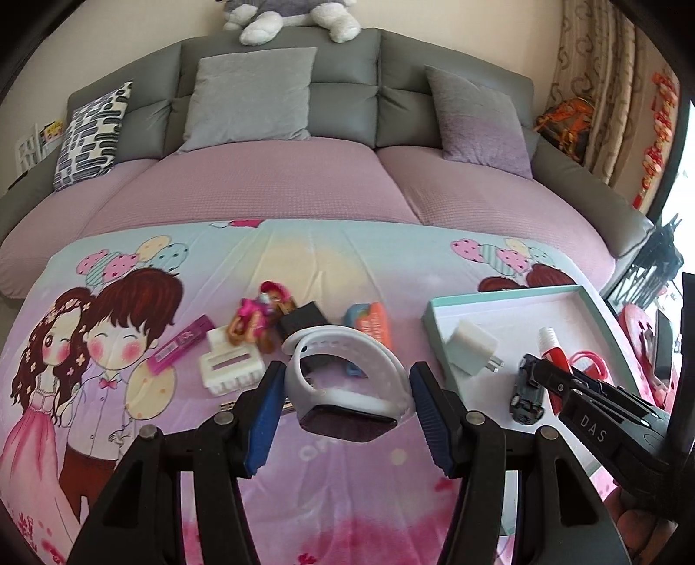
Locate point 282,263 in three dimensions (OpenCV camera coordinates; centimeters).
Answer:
(-7.5, -4.2, 30.9)

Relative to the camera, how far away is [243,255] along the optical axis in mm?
313

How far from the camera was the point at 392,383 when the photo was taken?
0.115 meters

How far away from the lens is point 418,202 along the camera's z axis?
53.3cm

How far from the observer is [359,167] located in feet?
1.904

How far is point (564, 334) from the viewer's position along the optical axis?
0.269 meters

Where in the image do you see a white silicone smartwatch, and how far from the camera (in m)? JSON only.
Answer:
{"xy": [347, 382], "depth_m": 0.224}

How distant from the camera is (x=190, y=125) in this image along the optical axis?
577 mm

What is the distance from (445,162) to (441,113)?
21.1cm

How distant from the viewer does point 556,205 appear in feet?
2.058

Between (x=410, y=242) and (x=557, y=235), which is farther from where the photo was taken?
(x=557, y=235)

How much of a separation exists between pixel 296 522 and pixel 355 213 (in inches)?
17.13

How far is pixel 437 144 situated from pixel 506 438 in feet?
3.201

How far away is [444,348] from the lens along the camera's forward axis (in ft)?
0.719

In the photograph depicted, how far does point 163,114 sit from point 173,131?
0.329 ft

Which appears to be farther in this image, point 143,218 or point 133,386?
point 143,218

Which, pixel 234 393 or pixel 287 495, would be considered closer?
pixel 287 495

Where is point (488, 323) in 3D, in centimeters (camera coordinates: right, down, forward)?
(16.2, 2.7, 27.2)
